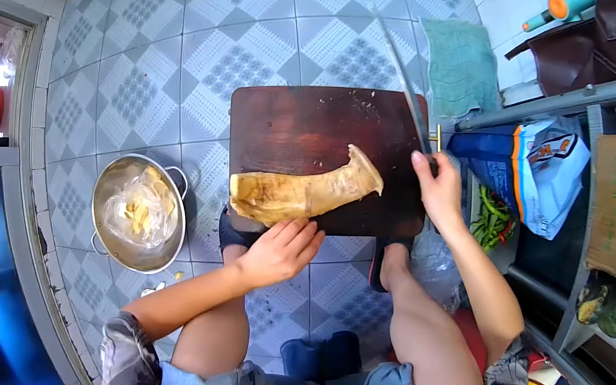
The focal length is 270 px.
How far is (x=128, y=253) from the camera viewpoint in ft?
1.871

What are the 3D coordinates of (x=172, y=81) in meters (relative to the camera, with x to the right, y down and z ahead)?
(-0.343, -0.288, 0.589)

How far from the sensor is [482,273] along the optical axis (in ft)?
0.995

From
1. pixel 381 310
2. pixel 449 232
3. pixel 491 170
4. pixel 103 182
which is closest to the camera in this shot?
pixel 449 232

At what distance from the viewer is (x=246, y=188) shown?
416mm

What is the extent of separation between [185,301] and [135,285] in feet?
1.557

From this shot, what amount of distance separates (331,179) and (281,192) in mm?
85

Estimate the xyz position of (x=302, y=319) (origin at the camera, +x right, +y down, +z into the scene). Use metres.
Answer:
(-0.009, 0.339, 0.664)

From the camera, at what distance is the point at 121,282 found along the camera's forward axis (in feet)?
2.140

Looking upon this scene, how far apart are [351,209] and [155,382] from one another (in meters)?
0.402

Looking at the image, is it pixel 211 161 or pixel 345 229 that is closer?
pixel 345 229

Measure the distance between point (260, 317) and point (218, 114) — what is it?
0.534m

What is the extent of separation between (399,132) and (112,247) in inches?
29.05

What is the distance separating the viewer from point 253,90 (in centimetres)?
44.5

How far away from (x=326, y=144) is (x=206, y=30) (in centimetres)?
46.7

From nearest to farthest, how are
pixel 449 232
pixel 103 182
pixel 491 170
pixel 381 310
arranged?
pixel 449 232 < pixel 491 170 < pixel 103 182 < pixel 381 310

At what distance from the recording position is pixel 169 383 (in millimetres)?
208

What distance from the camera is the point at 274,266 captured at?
36.5cm

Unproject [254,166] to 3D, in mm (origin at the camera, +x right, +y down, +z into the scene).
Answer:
(-91, -45, 455)

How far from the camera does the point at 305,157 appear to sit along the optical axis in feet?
1.486

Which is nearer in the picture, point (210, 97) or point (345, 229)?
point (345, 229)

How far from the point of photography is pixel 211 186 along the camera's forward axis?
0.619 meters
